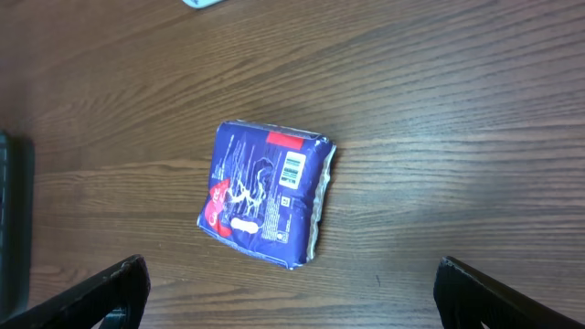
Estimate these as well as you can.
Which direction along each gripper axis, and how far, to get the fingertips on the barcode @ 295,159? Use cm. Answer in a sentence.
You'd move 0.4cm right, 4.3cm down and 18.7cm forward.
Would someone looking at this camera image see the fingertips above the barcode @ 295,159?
No.
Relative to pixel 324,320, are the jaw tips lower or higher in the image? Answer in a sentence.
The jaw tips are higher in the image.
